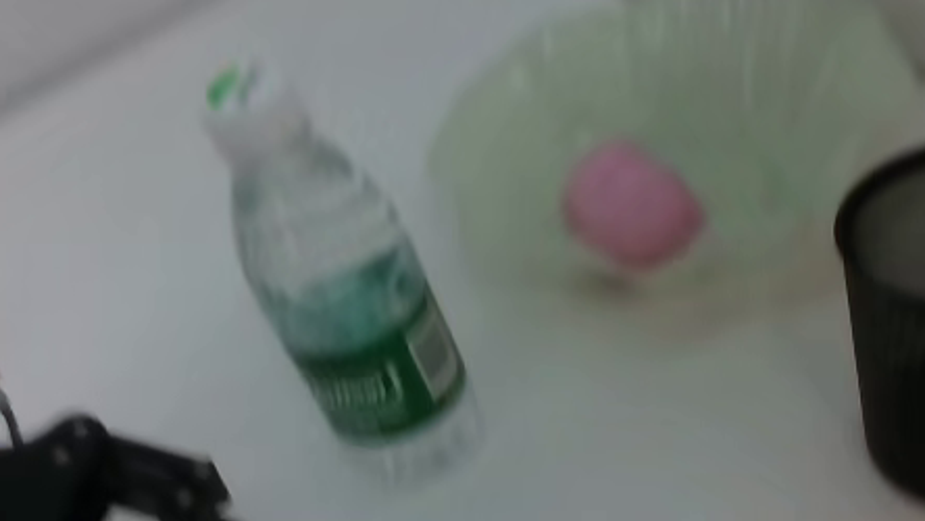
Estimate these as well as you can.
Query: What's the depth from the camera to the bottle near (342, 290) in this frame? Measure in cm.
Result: I'd estimate 43.6 cm.
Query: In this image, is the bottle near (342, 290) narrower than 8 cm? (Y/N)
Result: Y.
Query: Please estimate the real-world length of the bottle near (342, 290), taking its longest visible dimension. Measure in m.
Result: It comes to about 0.174 m.
